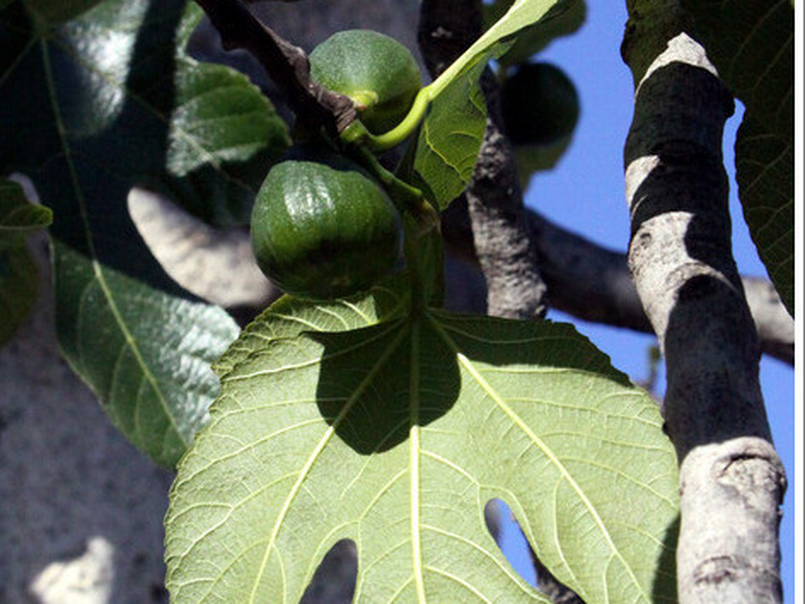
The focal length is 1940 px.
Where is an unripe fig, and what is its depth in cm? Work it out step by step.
Location: (324, 229)
Edge pixels: (256, 197), (396, 261)
Apparent size = √((396 − 256)² + (261 − 197)²) = 154 px
Actual size ≈ 3.9 cm
Distance = focal length × actual size / apparent size = 1940 × 3.9 / 154 = 49.1 cm
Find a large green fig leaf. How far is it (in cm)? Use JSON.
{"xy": [423, 548], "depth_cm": 51.1}
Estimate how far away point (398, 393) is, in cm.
52.9
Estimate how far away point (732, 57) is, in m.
0.462
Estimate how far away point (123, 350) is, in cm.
69.4
